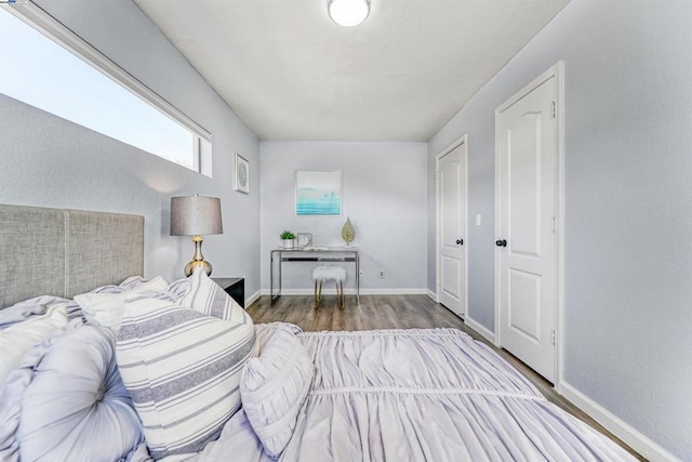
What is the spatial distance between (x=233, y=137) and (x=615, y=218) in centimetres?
334

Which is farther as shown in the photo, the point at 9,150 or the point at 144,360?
the point at 9,150

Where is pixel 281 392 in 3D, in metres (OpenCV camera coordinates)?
(-0.18, 0.44, 0.73)

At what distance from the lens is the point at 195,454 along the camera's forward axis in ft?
2.06

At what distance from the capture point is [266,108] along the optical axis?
2.97 meters

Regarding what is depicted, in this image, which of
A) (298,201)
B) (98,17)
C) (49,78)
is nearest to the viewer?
(49,78)

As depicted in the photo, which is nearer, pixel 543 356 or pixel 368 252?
pixel 543 356

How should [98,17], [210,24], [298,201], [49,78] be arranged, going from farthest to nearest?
[298,201] → [210,24] → [98,17] → [49,78]

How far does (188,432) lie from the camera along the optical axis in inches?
24.9

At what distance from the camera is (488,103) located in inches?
97.1

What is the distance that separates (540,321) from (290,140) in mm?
3710

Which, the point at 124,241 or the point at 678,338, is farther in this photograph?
the point at 124,241

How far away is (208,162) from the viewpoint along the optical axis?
2484 millimetres

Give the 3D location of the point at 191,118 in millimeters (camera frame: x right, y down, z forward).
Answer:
(-1280, -934, 2189)

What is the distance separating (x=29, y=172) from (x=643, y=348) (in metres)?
2.71

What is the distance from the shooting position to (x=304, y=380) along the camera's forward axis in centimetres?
84

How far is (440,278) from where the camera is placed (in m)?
3.61

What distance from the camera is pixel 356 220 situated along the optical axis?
13.5ft

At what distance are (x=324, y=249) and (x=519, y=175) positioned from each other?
2452 mm

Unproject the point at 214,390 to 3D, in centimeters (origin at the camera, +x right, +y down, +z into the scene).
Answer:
(-35, 42, 69)

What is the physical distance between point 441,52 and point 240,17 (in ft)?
4.82

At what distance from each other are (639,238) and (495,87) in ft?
5.67

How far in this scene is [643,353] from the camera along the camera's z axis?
1.21m
